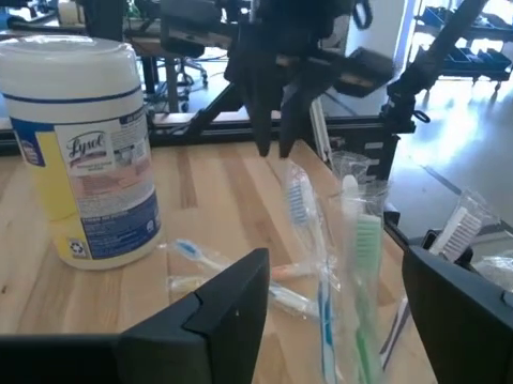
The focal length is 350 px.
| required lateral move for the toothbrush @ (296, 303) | Left. |
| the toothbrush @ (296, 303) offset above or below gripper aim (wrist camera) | 163 mm down. |
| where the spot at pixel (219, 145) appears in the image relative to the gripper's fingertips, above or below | Above. |
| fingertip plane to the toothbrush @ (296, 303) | 190 mm. |
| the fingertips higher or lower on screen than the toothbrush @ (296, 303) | Higher. |
